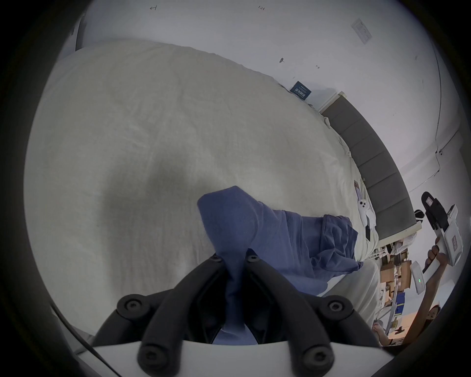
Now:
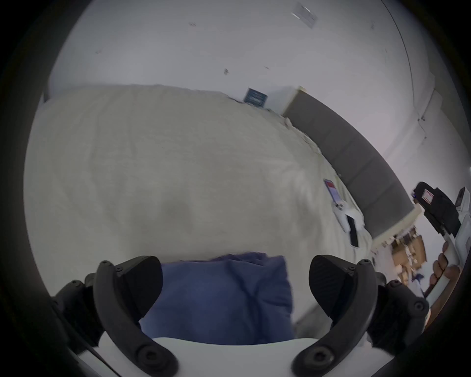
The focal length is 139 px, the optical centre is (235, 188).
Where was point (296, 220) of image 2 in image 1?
[340, 204]
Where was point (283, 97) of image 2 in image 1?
[324, 97]
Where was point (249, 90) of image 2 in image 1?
[297, 82]
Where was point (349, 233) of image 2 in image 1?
[365, 228]
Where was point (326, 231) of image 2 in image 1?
[354, 220]
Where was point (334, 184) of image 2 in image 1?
[359, 186]
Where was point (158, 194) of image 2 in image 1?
[264, 155]
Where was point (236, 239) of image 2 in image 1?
[315, 207]
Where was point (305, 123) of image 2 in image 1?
[341, 127]
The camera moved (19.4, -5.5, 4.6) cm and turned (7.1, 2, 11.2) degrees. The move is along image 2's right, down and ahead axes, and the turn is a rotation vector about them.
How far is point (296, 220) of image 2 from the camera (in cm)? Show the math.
In image 1: (340, 204)
Lens distortion: too large to triangulate
Estimated depth ≈ 35.9 cm
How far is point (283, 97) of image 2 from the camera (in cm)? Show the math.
In image 1: (324, 97)
Lens distortion: too large to triangulate
Estimated depth ≈ 101.0 cm
